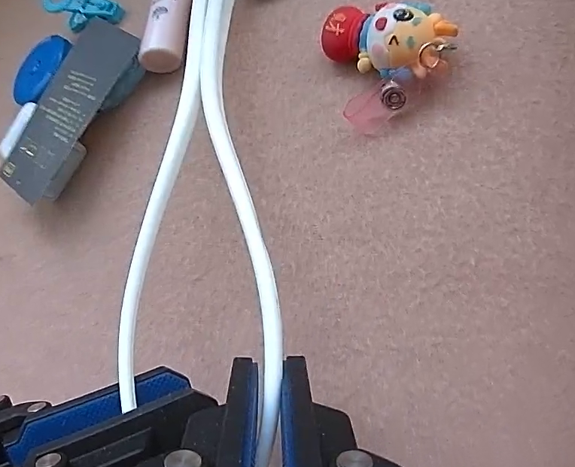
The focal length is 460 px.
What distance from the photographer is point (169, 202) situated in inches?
7.31

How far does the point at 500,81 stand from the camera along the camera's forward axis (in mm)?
141

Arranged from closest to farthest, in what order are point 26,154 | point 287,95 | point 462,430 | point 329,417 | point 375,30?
point 329,417, point 462,430, point 375,30, point 287,95, point 26,154

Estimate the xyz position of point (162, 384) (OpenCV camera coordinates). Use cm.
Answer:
(-3.8, 4.6, 13.2)

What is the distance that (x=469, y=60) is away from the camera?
0.15 m

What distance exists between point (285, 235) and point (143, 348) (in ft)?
0.24

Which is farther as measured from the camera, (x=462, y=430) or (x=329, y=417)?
(x=462, y=430)

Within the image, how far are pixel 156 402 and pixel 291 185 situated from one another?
8.8cm

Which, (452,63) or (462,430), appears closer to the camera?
(462,430)

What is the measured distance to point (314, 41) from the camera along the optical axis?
0.18 metres

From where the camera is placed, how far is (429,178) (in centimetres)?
14.4

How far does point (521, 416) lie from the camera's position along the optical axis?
115 mm

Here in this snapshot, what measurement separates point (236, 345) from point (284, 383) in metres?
0.05

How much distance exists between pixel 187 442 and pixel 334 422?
3.2 cm

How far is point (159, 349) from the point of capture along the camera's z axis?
17.1 centimetres

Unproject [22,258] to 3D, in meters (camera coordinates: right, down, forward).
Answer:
(-0.143, 0.013, 0.223)

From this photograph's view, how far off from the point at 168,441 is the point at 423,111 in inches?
5.09

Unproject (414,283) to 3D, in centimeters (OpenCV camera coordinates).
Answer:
(3.9, 1.5, 13.9)

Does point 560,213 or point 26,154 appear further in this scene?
point 26,154

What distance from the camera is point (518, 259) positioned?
127 millimetres

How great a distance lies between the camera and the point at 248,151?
176 millimetres

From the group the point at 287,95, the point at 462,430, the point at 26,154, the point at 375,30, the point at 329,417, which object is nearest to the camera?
the point at 329,417
